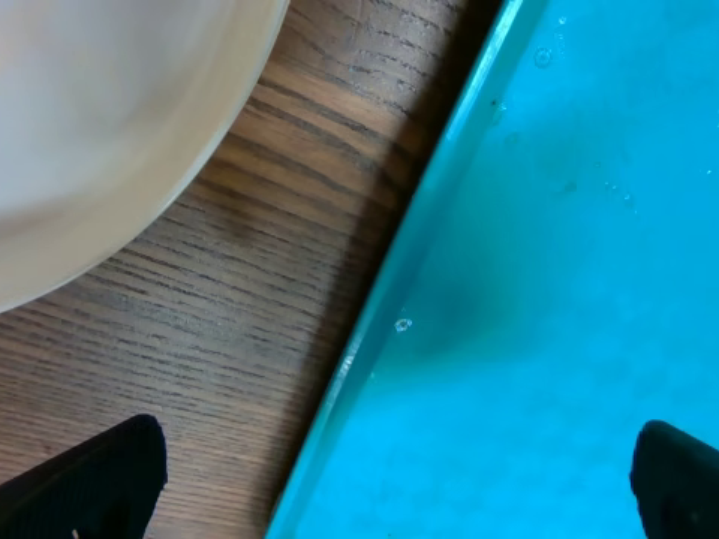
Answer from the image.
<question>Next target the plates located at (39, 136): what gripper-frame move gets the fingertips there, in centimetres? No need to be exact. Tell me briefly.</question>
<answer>That's 8cm to the left, 5cm up and 4cm forward.</answer>
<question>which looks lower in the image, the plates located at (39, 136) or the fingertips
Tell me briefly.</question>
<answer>In the image, the fingertips appear lower than the plates located at (39, 136).</answer>
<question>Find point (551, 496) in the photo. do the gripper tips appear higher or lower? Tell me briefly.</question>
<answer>The gripper tips are higher in the photo.</answer>
